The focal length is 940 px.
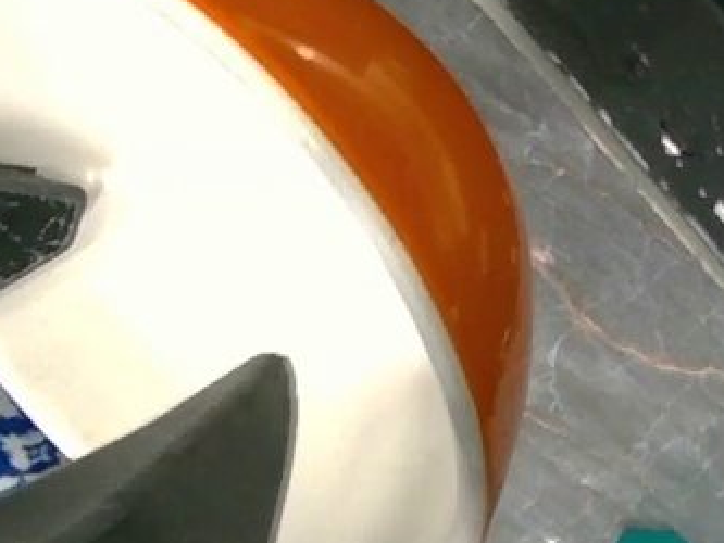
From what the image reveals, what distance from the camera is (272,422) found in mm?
140

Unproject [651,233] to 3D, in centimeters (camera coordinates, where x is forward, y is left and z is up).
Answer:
(21.0, -6.7, 0.9)

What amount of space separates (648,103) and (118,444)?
0.124 metres

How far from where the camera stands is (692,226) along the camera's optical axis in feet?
0.660

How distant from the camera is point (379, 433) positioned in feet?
0.546

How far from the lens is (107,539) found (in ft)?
0.288

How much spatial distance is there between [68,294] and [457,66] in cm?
9.4

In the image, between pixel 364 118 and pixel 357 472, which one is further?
pixel 357 472

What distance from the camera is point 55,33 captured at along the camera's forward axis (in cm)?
15.0

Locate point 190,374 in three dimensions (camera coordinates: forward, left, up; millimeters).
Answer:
(189, 32, -20)

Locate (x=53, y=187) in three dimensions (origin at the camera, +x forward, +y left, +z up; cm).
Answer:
(17.6, 5.3, 1.5)

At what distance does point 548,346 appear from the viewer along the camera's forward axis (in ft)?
0.875

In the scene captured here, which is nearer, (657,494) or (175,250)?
(175,250)

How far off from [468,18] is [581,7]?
0.097ft

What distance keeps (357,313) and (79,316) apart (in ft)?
0.180

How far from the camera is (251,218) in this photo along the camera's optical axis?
17.3cm

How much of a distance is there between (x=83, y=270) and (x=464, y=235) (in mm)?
102

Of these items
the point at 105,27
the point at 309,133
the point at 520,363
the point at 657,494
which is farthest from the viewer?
the point at 657,494

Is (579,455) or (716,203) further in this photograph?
(579,455)

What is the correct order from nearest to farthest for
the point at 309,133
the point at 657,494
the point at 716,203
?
the point at 309,133
the point at 716,203
the point at 657,494

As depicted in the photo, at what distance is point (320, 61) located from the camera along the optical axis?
10.3cm

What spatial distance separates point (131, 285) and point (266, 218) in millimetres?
34

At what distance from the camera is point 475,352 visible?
106mm
